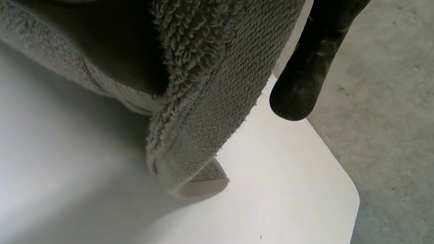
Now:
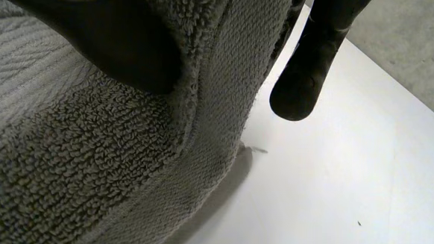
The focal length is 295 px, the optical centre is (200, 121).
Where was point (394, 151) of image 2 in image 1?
[303, 200]
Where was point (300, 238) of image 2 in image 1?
[224, 235]
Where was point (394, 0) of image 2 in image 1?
[336, 95]
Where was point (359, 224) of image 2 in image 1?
[260, 237]
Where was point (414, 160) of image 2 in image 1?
[316, 208]
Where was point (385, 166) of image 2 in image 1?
[292, 208]
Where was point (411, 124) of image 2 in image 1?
[326, 184]
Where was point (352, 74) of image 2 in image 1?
[294, 142]
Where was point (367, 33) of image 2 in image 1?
[316, 111]
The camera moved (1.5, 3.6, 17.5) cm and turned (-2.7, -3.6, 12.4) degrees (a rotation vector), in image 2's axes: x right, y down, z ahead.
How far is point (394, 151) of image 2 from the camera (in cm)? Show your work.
In image 1: (303, 200)
Lens distortion: small
With the camera's turn undone = (303, 200) rotated by (2.7, 3.6, -12.4) degrees = (337, 161)
Shift in x = 337 - 394 = -57 px
Pixels from centre = 337 - 200 = 137 px
Depth = (focal length × move right - pixels from centre × move ahead) / shift = (295 × 1.5 - 137 × 17.5) / (-57) = (442.5 - 2397.5) / (-57) = -1955 / (-57) = 34.3 cm
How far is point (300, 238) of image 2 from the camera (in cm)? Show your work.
In image 1: (224, 235)
Lens distortion: small
With the camera's turn undone = (224, 235) rotated by (2.7, 3.6, -12.4) degrees = (264, 211)
Shift in x = 264 - 300 = -36 px
Pixels from centre = 264 - 200 = 64 px
Depth = (focal length × move right - pixels from centre × move ahead) / shift = (295 × 1.5 - 64 × 17.5) / (-36) = (442.5 - 1120) / (-36) = -677.5 / (-36) = 18.8 cm
